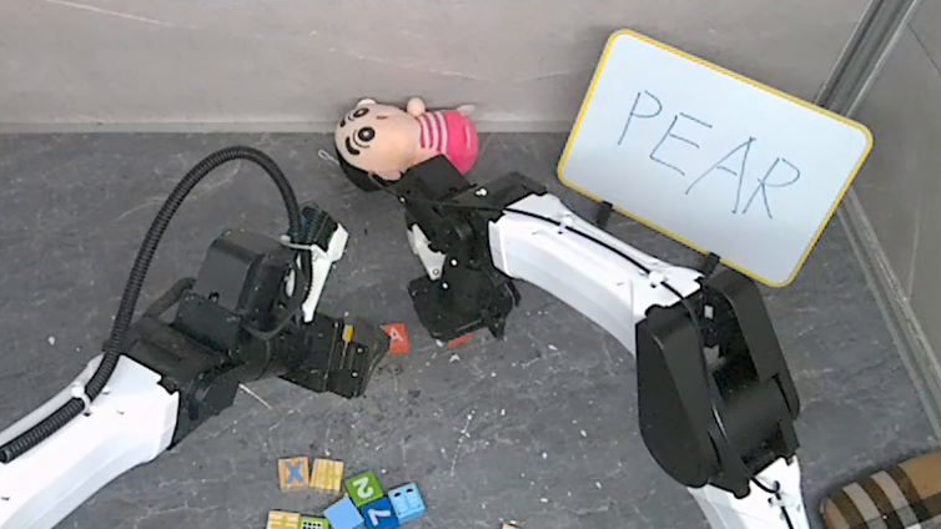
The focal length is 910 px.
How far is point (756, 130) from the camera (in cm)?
100.2
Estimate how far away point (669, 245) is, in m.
1.11
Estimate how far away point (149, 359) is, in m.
0.61
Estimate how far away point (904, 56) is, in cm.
112.0
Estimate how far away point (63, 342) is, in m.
1.03
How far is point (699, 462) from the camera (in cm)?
60.2
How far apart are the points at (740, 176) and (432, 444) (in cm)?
46.3
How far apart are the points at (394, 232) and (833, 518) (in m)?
0.55
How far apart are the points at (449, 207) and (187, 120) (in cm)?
58.4
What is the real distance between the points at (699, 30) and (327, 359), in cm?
69.7
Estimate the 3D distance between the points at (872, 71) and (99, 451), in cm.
107.8
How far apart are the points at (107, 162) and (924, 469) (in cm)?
98.4
